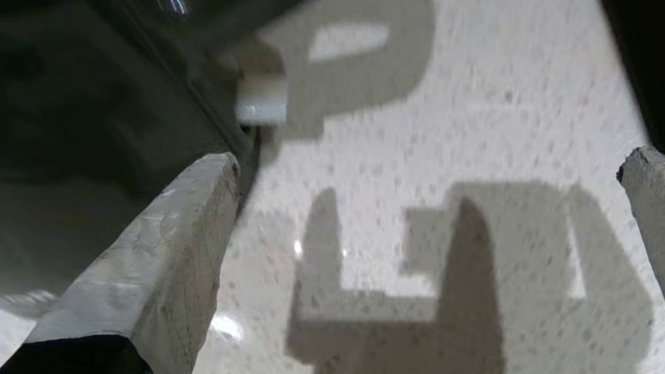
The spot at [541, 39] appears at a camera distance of 23.6 cm.
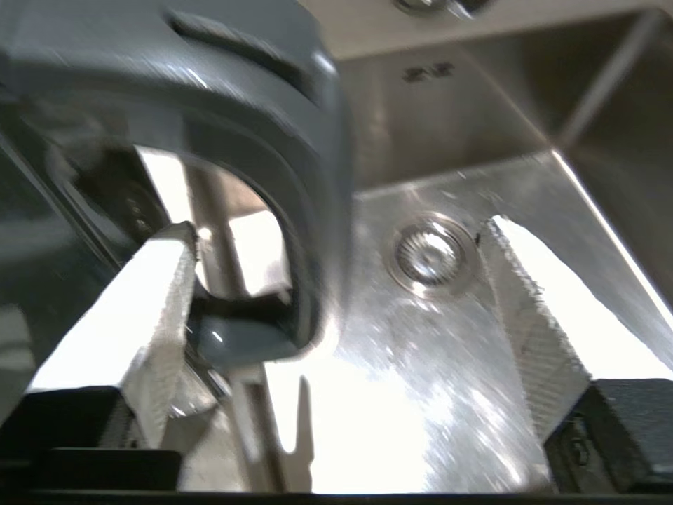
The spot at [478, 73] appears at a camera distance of 48.8 cm.
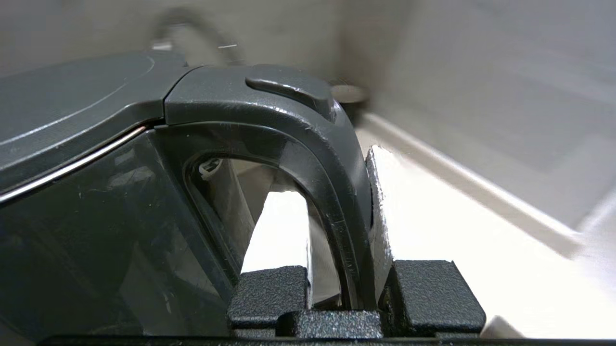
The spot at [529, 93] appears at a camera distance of 47.5 cm.
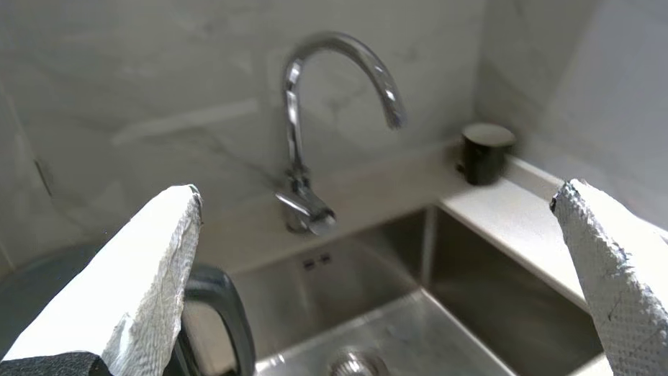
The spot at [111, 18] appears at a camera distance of 58.0 cm.
